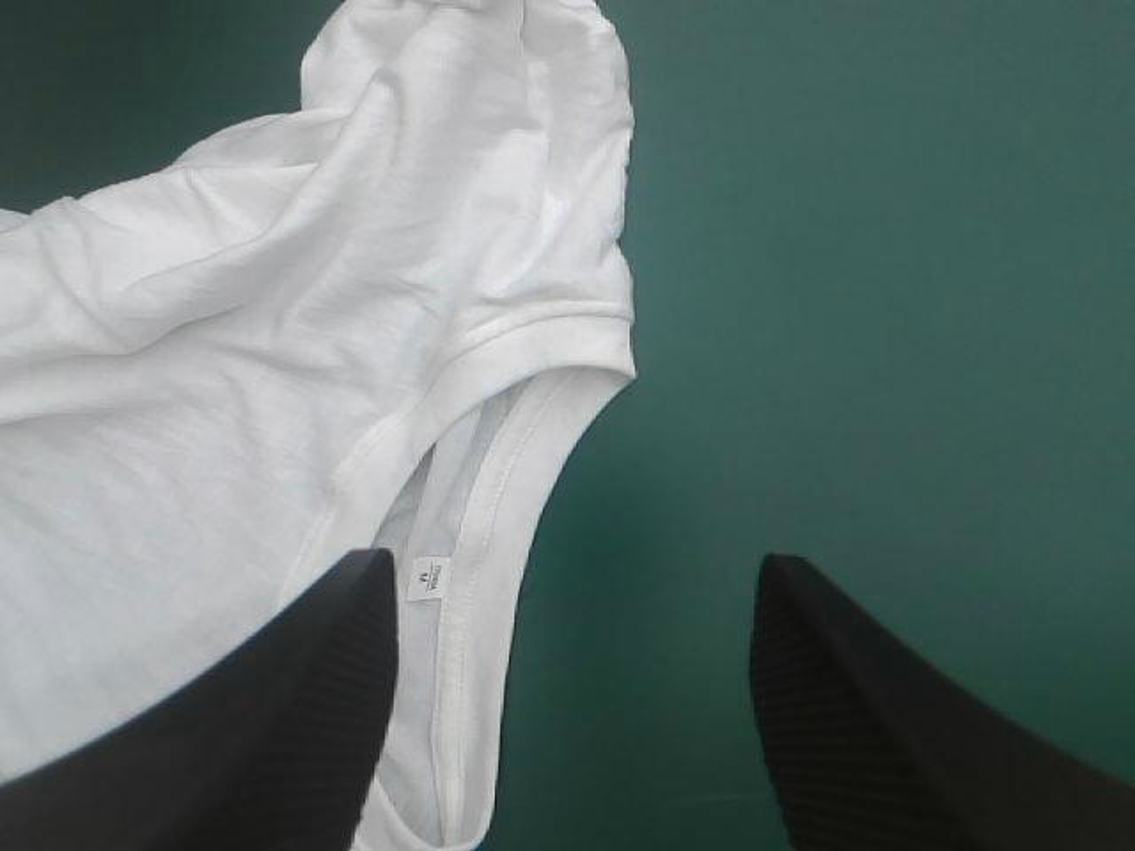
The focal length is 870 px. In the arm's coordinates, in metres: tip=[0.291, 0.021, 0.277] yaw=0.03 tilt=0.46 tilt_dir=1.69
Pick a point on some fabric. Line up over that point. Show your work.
Fabric: at (332, 335)
Where the gripper would land: (591, 524)
Error right in the picture ≈ -0.096 m
Error up in the picture ≈ 0.068 m
Picture right, in the arm's axes = (cos(yaw), sin(yaw)) = (cos(0.03), sin(0.03)) = (1.000, 0.030)
Picture up, in the arm's axes = (-sin(yaw), cos(yaw)) = (-0.030, 1.000)
Move = error right × picture right + error up × picture up = -0.096 × (1.000, 0.030) + 0.068 × (-0.030, 1.000) = (-0.098, 0.065) m
Goal = tip + move = (0.291, 0.021) + (-0.098, 0.065) = (0.193, 0.086) m
Distance to move = √((-0.098)² + 0.065²) = 0.118 m
Lined up before moving (within 0.02 m)? 0.118 ≥ 0.02, so no
